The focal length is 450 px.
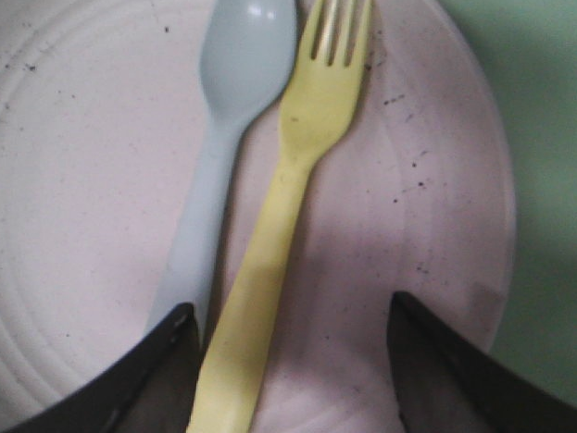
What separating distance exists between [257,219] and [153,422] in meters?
0.08

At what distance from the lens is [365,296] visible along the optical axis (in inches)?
6.05

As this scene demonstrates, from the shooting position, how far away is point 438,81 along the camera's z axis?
139 millimetres

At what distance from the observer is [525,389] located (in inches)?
2.84

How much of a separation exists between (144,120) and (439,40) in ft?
0.33

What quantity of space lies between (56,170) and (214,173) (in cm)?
5.9

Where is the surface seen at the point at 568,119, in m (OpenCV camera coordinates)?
(0.092, -0.032, 0.150)

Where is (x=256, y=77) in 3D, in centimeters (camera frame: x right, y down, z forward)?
(-1.1, -4.6, 14.9)

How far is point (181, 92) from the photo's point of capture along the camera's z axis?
0.522 feet

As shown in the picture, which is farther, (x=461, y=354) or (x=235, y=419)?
(x=235, y=419)

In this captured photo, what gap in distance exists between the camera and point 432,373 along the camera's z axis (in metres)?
0.08

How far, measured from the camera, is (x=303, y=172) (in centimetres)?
14.8

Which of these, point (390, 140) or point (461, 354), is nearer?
point (461, 354)

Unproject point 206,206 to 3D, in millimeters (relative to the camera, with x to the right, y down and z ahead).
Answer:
(-27, -3, 151)

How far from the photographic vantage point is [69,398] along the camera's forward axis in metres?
0.07

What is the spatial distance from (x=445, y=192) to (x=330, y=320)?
5.6 centimetres

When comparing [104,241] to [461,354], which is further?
[104,241]

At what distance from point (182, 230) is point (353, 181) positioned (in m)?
0.06

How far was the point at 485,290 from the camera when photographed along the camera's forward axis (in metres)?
0.13

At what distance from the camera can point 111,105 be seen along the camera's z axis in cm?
16.2

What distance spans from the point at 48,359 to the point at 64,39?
111mm
